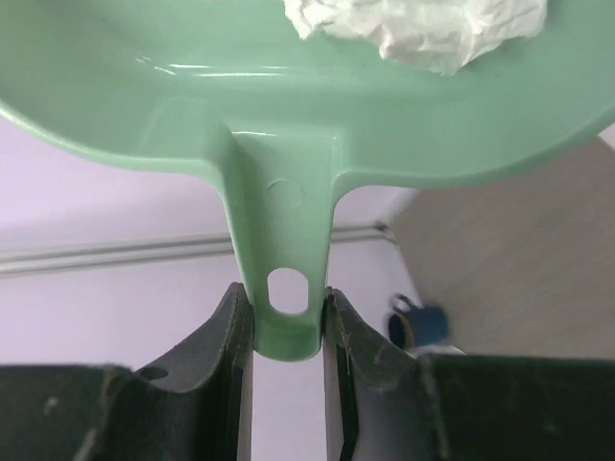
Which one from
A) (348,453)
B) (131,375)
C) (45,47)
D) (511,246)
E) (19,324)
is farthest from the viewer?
(19,324)

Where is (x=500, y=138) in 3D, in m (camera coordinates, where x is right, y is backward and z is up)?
(0.040, -0.087, 0.019)

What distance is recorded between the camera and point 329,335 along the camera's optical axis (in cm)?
10.4

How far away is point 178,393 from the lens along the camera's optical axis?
0.043 metres

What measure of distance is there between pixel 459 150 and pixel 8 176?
53.4 centimetres

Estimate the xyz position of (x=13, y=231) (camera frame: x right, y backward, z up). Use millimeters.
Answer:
(-404, -552, -1)

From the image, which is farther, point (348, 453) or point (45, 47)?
point (45, 47)

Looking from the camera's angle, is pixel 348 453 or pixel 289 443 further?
pixel 289 443

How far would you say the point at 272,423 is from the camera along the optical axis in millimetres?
593

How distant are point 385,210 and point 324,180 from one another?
65.1 centimetres

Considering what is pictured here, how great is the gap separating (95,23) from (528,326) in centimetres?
52.6

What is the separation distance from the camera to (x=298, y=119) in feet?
0.324

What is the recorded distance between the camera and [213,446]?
61 mm

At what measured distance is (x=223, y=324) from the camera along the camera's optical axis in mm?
99

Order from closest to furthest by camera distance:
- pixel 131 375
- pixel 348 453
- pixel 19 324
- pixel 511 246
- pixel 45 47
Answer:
pixel 131 375, pixel 348 453, pixel 45 47, pixel 511 246, pixel 19 324

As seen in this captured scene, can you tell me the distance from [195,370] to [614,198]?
0.452m

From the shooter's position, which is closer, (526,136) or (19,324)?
(526,136)

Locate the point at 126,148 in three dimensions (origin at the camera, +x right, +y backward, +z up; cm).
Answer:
(-4.0, -8.9, 1.8)

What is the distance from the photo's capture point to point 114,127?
0.306 feet

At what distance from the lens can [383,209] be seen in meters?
0.738

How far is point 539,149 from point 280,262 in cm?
6.9

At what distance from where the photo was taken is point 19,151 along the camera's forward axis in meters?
0.440

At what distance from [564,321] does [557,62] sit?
0.446 metres
